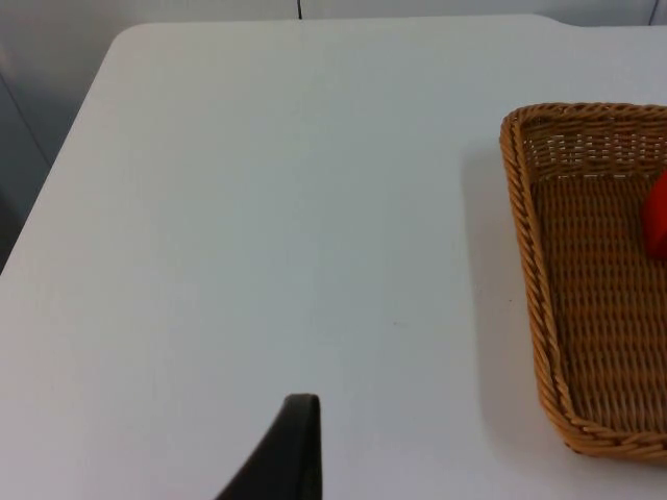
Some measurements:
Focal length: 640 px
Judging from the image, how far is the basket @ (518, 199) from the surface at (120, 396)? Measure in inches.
12.2 in

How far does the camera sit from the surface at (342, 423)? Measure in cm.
42.0 cm

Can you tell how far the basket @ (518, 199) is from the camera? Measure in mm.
458 mm

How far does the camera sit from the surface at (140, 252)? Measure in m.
0.520 m

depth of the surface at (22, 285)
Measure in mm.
502 mm

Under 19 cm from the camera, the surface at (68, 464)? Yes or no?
no

